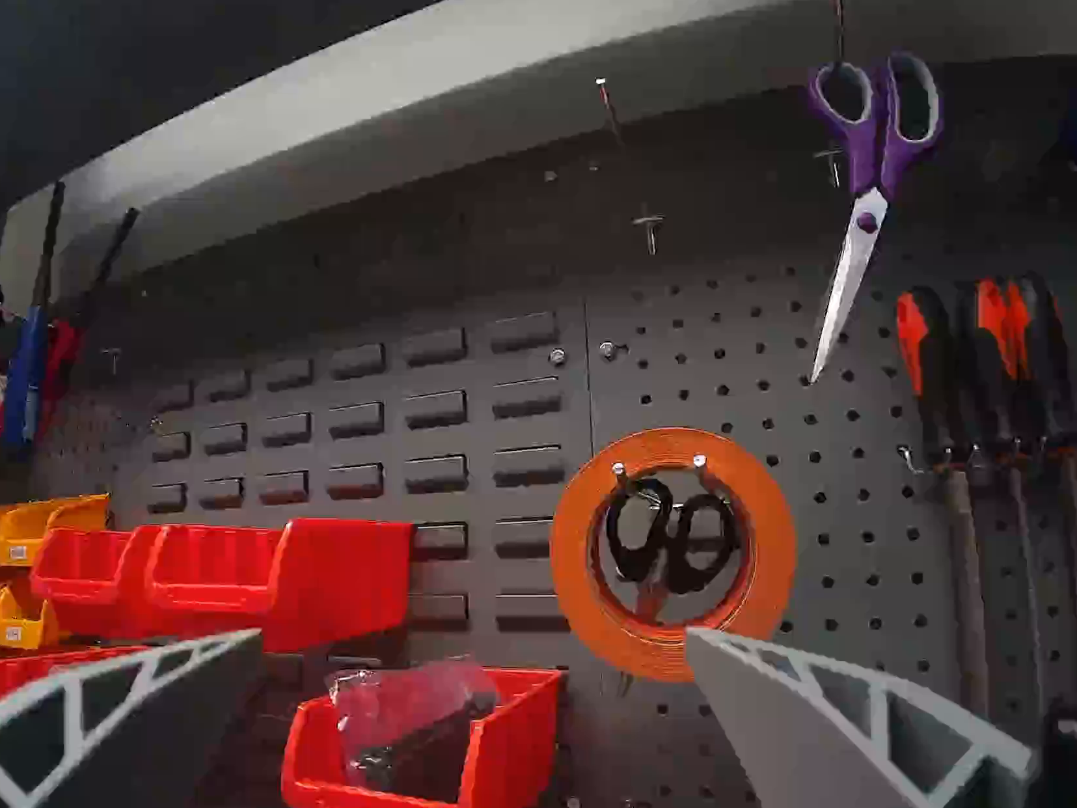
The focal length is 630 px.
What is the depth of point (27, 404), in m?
0.550
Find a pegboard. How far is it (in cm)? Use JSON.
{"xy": [418, 354], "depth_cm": 50.1}
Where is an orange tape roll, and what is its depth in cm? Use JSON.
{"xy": [638, 646], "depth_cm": 29.1}
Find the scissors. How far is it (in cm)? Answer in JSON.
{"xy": [876, 143], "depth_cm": 30.8}
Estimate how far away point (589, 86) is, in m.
0.612
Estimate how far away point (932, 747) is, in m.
0.067
